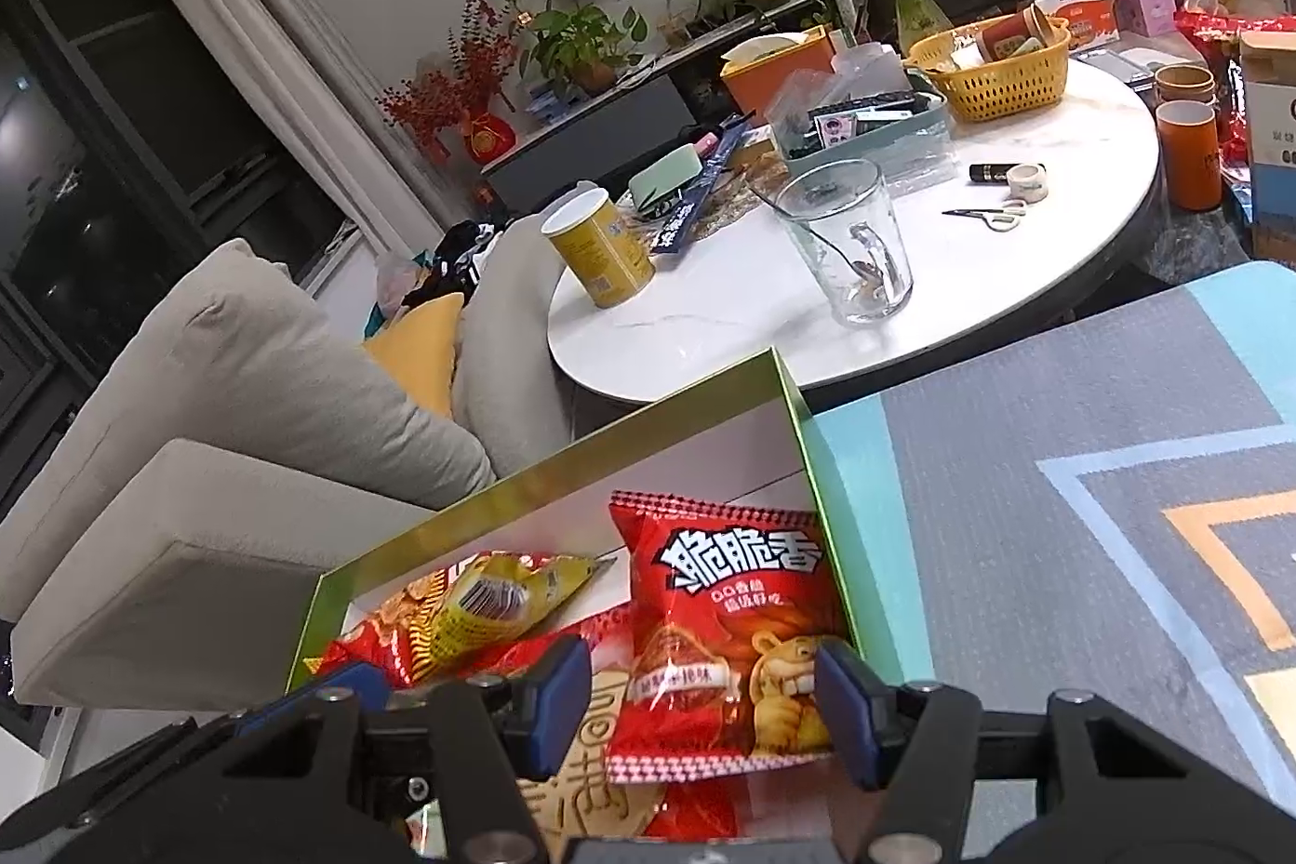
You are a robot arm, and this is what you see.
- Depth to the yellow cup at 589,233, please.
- I'd say 70.0 centimeters.
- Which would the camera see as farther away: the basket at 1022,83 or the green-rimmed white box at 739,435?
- That's the basket.
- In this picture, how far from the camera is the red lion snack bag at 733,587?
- Looks like 22.4 centimeters.
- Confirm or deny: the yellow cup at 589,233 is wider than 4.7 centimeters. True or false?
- True.
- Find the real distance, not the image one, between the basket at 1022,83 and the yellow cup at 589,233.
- approx 50.2 centimeters
